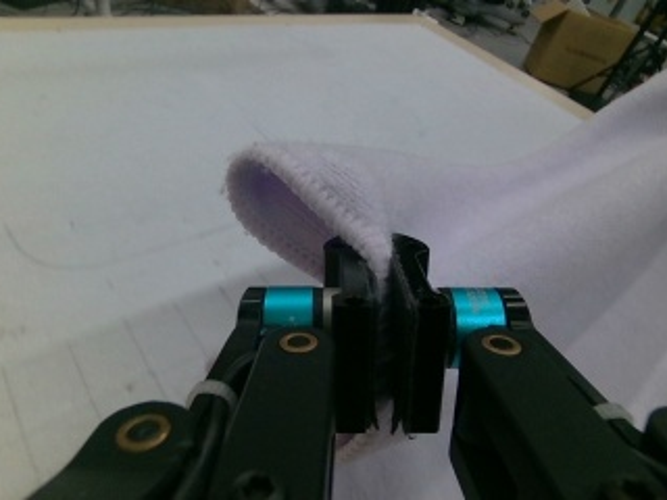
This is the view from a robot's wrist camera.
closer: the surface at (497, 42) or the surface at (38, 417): The surface at (38, 417).
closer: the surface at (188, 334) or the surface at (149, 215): The surface at (188, 334).
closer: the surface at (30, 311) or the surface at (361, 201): The surface at (361, 201).
